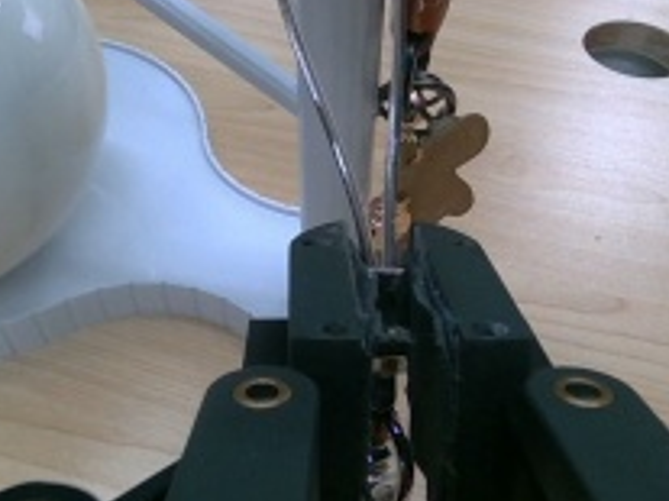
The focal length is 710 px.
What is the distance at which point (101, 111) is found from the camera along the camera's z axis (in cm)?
21.0

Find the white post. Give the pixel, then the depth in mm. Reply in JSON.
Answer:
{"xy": [334, 53], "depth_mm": 95}

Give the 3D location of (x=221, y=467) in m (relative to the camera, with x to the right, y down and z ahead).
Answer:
(-0.010, 0.018, 0.059)

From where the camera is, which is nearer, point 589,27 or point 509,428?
point 509,428

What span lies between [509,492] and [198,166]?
0.672 ft

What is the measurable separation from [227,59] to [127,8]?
22.6 centimetres

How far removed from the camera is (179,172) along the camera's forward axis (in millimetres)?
259

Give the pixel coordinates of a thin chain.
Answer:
(392, 101)

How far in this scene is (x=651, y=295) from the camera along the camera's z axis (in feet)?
0.787

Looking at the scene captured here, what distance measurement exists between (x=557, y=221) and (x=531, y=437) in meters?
0.206

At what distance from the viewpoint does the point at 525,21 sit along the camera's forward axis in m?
0.357

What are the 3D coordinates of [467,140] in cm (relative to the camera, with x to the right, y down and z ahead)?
(3.6, -3.0, 19.3)

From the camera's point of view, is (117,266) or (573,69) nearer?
(117,266)

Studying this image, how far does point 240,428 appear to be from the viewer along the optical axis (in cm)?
6.4

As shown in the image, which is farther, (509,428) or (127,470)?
(127,470)

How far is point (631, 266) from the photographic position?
9.79 inches

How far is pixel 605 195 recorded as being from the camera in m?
0.273

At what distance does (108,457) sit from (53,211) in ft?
0.235

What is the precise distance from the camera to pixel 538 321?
231mm
